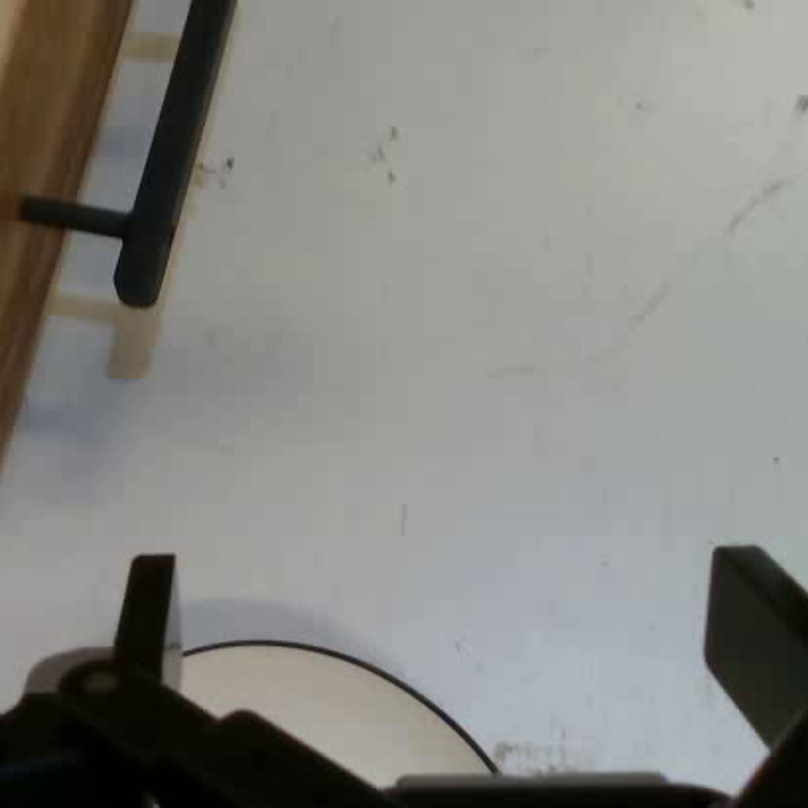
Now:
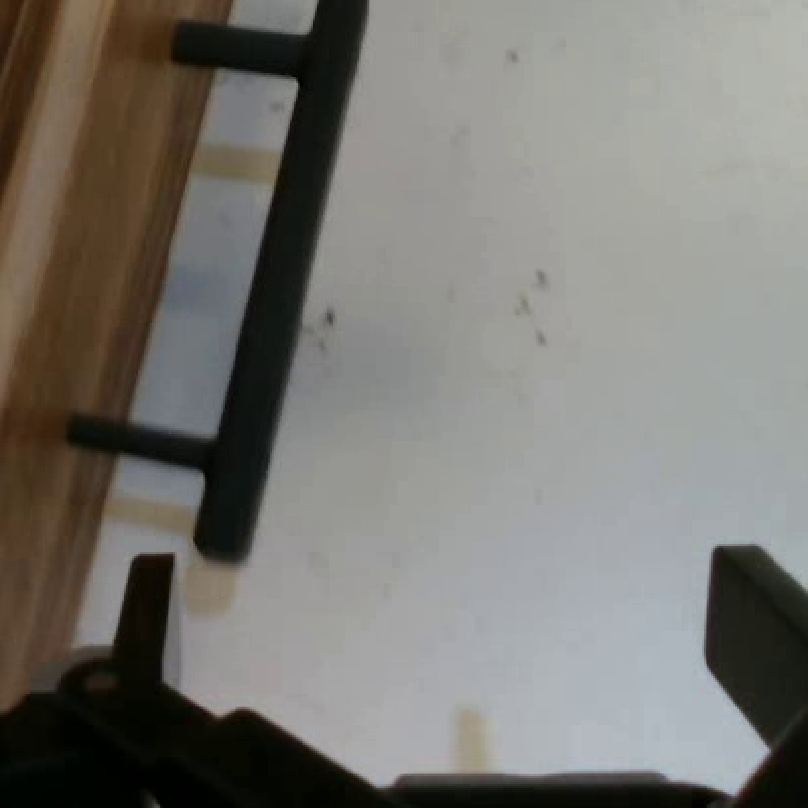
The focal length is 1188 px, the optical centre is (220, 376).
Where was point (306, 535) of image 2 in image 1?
[207, 320]
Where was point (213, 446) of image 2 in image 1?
[129, 219]
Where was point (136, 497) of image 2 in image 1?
[75, 295]
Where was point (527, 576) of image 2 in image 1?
[374, 345]
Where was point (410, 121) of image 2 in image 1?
[297, 15]
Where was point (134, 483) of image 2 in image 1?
[73, 282]
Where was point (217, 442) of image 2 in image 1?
[132, 215]
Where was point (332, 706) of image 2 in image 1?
[223, 441]
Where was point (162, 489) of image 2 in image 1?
[95, 290]
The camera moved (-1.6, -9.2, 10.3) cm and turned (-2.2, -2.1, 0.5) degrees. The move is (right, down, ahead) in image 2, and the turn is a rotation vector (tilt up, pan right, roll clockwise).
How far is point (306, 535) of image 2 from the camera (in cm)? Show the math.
Match in image 1: (207, 320)
Lens distortion: small
With the camera's turn undone = (207, 320) rotated by (2.2, 2.1, -0.5) degrees = (250, 274)
Shift in y = 274 - 535 = -261 px
Pixels from centre = 274 - 376 = -102 px
Depth = (focal length · move down - pixels from centre · move ahead) / shift = (1188 · (-9.2) - (-102) · 10.3) / (-261) = (-10929.6 - (-1050.6)) / (-261) = -9879 / (-261) = 37.9 cm
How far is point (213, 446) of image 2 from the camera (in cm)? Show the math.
Match in image 1: (129, 219)
Lens distortion: small
With the camera's turn undone = (129, 219) rotated by (2.2, 2.1, -0.5) degrees = (171, 173)
Shift in y = 173 - 446 = -273 px
Pixels from centre = 173 - 376 = -203 px
Depth = (focal length · move down - pixels from centre · move ahead) / shift = (1188 · (-9.2) - (-203) · 10.3) / (-273) = (-10929.6 - (-2090.9)) / (-273) = -8838.7 / (-273) = 32.4 cm
